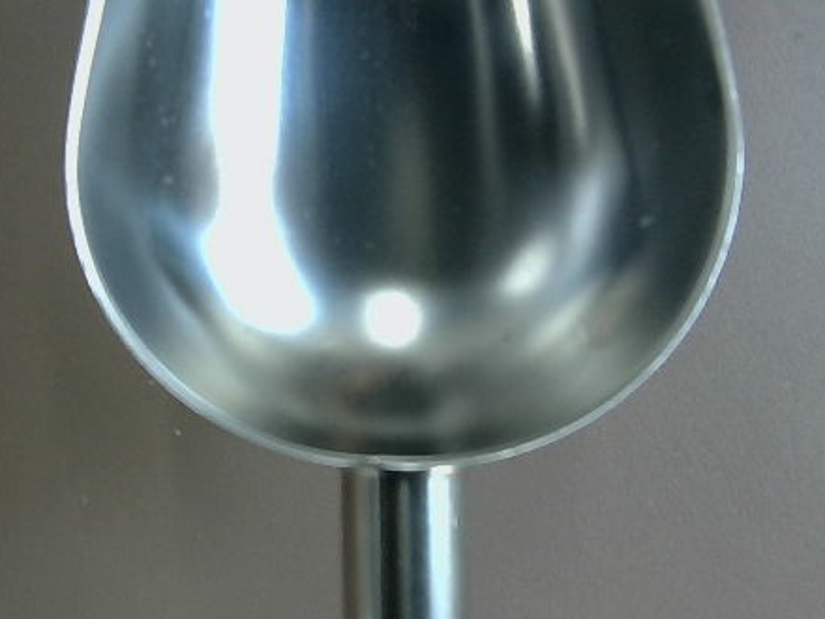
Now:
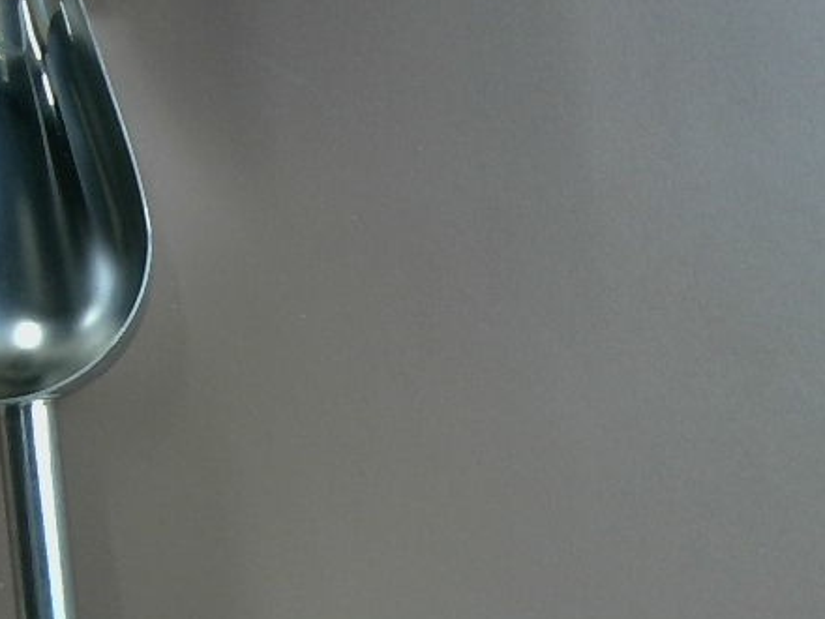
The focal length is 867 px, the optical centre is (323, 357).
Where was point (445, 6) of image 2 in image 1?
out of view
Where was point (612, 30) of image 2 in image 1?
out of view
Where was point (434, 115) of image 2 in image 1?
out of view
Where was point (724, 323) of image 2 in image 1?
out of view
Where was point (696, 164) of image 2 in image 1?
out of view
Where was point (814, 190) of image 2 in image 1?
out of view
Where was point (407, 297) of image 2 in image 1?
out of view
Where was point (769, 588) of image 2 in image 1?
out of view
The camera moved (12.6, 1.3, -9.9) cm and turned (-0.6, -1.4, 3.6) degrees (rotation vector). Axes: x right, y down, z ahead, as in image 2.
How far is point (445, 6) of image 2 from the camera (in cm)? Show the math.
In image 1: out of view, so can't triangulate
Depth by eye ≈ 29.7 cm
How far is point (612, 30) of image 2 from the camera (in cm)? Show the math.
In image 1: out of view, so can't triangulate
Depth by eye ≈ 29.6 cm
